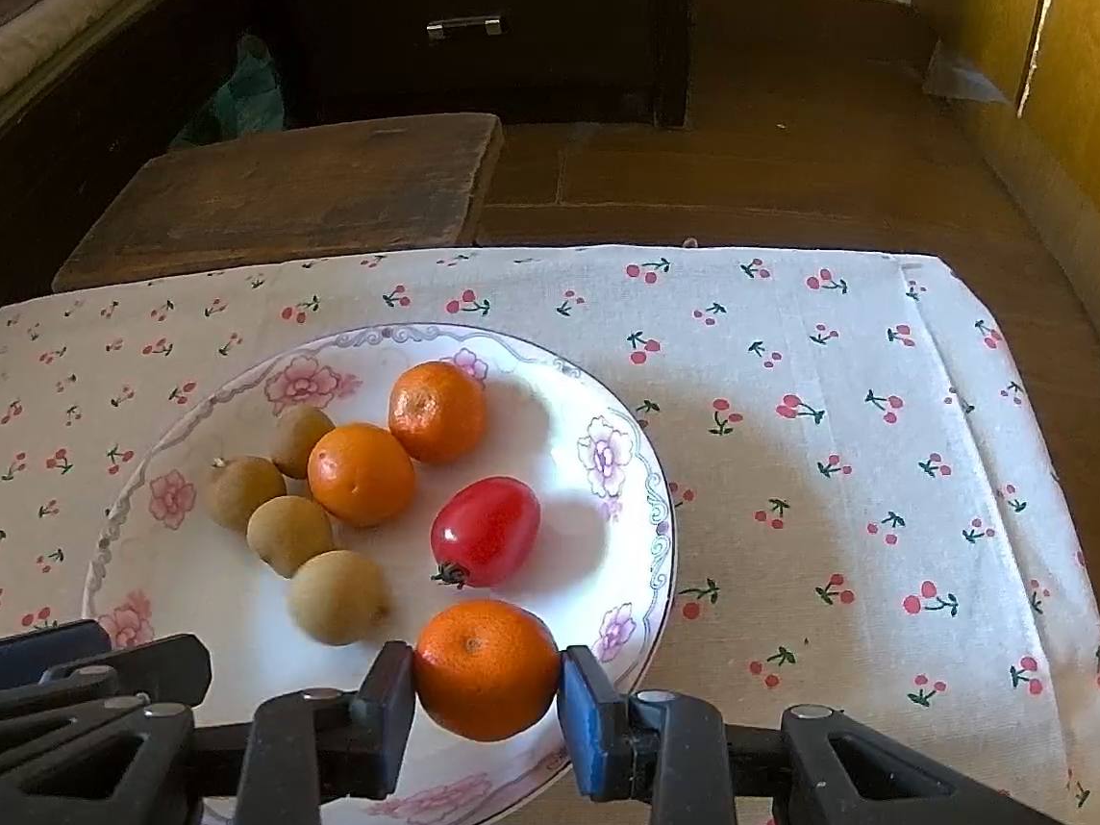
Leaving out the nearer of the small orange at 487,662 and the red cherry tomato at 487,527 to the camera, is the red cherry tomato at 487,527 the one left?
yes
The white floral plate at 167,571 should sit in the middle of the final image. Trimming is not allowed, only adding canvas: which side, left or right?
left
